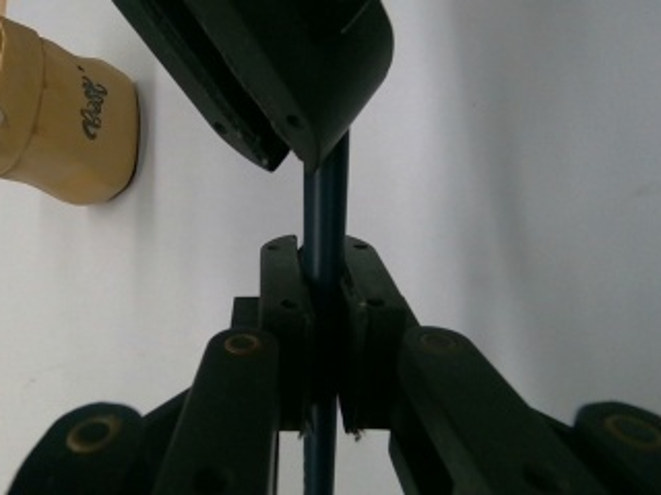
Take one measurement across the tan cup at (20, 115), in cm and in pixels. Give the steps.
Real size ≈ 7.4 cm
Endpoints: (3, 178), (43, 37)
Size in the image = √((43 - 3)² + (178 - 37)²) = 147 px
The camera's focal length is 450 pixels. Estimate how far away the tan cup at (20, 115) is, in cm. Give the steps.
Distance from the camera = focal length · real size / size in the image = 450 · 7.4 / 147 = 22.7 cm
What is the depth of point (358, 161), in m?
0.168
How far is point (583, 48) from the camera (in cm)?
12.7
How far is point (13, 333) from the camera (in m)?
0.334
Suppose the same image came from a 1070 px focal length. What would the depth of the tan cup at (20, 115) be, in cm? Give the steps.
Distance from the camera = focal length · real size / size in the image = 1070 · 7.4 / 147 = 53.9 cm
